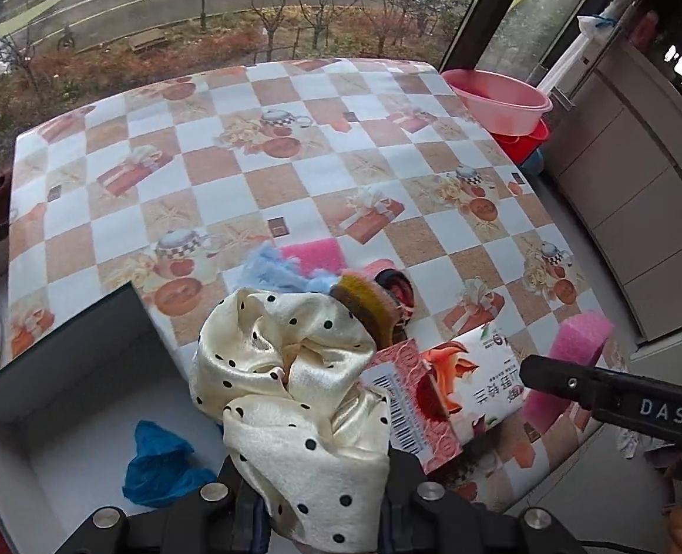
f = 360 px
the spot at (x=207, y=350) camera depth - 9.2 centimeters
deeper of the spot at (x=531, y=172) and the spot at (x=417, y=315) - The spot at (x=531, y=172)
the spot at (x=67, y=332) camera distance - 21.7 centimeters
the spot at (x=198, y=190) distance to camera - 40.6 centimeters
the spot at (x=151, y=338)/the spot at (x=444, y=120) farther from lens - The spot at (x=444, y=120)
